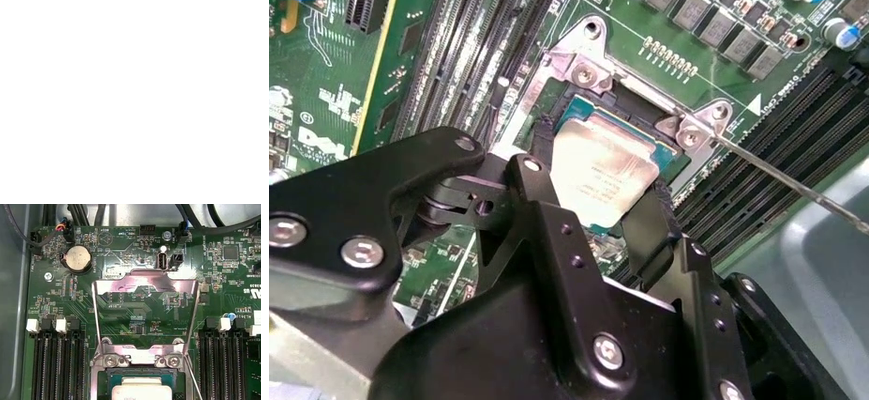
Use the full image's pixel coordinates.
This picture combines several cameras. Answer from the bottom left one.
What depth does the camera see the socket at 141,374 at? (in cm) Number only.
15.6

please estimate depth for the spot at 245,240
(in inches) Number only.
7.1

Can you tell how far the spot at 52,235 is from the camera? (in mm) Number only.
165

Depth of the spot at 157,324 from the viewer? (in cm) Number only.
16.7

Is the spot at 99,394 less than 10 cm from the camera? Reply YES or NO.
NO

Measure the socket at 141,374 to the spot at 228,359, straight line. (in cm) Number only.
6.6

